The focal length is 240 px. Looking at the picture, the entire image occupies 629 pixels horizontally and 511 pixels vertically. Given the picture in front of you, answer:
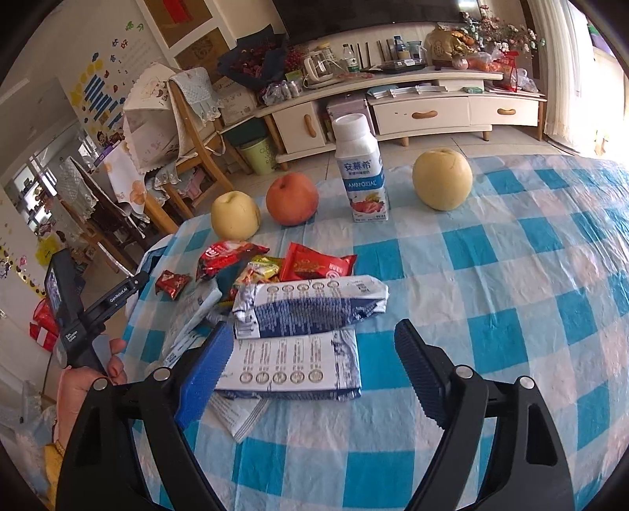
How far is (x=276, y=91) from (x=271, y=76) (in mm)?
146

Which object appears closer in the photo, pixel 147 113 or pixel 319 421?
pixel 319 421

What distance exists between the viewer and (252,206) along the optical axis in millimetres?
352

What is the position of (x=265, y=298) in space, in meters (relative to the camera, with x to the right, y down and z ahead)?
(-0.040, 0.031, 0.190)

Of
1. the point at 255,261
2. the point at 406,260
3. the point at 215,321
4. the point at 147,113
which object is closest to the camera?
the point at 215,321

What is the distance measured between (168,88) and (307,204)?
4.018 ft

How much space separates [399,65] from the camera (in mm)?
912

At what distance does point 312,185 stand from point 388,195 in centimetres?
11.1

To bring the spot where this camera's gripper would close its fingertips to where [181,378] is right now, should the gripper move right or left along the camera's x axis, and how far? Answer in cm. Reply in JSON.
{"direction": "left", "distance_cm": 4.8}

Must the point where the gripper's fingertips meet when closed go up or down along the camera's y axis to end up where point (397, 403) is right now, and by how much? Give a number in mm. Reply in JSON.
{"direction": "down", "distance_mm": 83}

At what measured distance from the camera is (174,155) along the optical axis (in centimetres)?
124.4

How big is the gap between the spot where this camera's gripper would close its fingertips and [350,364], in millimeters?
69

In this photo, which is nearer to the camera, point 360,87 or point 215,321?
point 215,321

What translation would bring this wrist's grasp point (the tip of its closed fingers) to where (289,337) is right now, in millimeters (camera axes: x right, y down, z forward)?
(-24, 29, 70)

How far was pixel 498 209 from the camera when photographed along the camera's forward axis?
248mm

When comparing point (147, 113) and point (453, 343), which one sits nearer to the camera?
point (453, 343)

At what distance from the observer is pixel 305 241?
0.330 meters

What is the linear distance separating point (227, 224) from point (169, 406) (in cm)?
31.1

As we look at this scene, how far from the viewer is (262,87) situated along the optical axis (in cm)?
111.2

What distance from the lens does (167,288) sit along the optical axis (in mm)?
344

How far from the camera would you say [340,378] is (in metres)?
0.168

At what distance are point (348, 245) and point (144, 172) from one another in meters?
1.462

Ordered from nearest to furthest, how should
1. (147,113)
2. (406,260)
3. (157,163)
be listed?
(406,260)
(147,113)
(157,163)

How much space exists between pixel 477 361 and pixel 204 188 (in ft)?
6.668

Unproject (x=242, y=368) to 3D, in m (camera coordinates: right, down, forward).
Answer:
(-0.062, 0.091, 0.182)

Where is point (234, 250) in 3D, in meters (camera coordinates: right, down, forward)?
(-0.108, -0.013, 0.308)

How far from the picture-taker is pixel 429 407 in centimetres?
6.1
